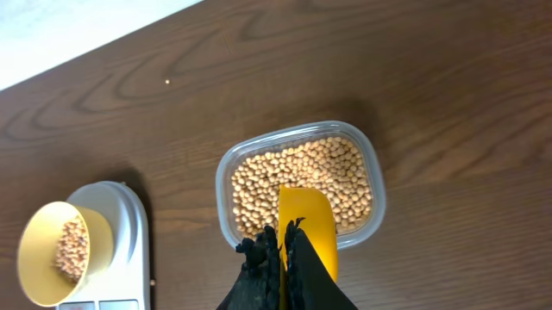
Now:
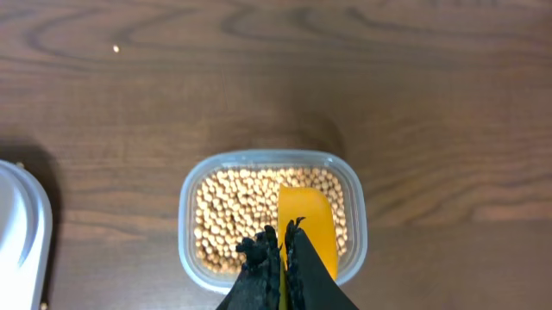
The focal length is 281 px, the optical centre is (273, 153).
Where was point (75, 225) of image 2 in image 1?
[162, 221]
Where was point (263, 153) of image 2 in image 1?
[276, 133]
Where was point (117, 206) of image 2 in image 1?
[187, 202]
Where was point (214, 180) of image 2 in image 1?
[244, 166]
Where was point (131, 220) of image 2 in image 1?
[198, 212]
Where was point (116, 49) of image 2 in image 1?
[167, 82]
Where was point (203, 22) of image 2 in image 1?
[225, 38]
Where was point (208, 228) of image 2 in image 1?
[244, 206]
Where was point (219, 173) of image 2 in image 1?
[248, 159]
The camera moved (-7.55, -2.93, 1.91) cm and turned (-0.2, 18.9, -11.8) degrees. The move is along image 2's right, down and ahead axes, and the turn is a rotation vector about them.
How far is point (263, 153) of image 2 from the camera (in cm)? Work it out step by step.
Match in image 1: (276, 133)
Lens distortion: small
With the camera's turn undone = (276, 133) rotated by (0.2, -18.9, 11.8) degrees = (185, 122)
Parallax in x = 185 - 263 = -78 px
Pixels from centre = 185 - 273 = -88 px
Depth = (focal length * move right - pixels from centre * move ahead) / parallax = (281 * (-7.55) - (-88) * 1.91) / (-78) = (-2121.55 - (-168.08)) / (-78) = -1953.47 / (-78) = 25.0 cm
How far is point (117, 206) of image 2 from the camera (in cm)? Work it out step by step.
Match in image 1: (187, 202)
Lens distortion: small
With the camera's turn undone = (187, 202) rotated by (0.2, -18.9, 11.8) degrees = (60, 177)
Parallax in x = 60 - 117 = -57 px
Pixels from centre = 60 - 273 = -213 px
Depth = (focal length * move right - pixels from centre * move ahead) / parallax = (281 * (-7.55) - (-213) * 1.91) / (-57) = (-2121.55 - (-406.83)) / (-57) = -1714.72 / (-57) = 30.1 cm
